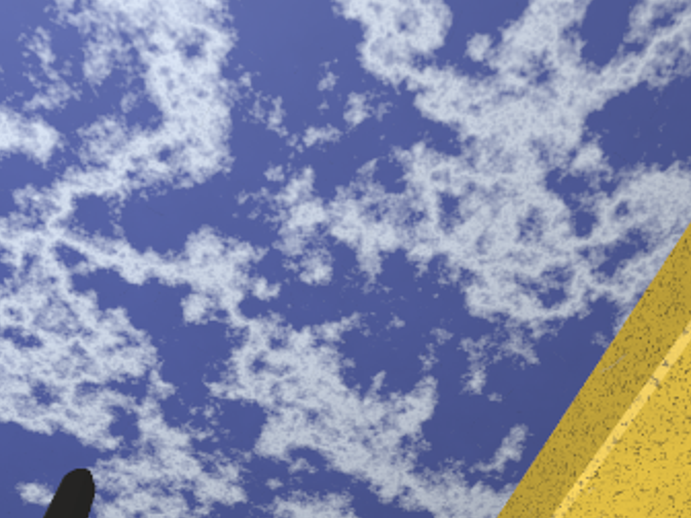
Question: Point [319, 311] is how far from the camera?
Answer: 1.045 metres.

Question: how far away is point [278, 153] from the camera in this shot
Answer: 0.943 metres.

Question: camera to point [580, 126] distance pls
Answer: 0.927 metres.

Question: Estimate the distance from the camera to point [644, 192].
Answer: 0.964 metres.

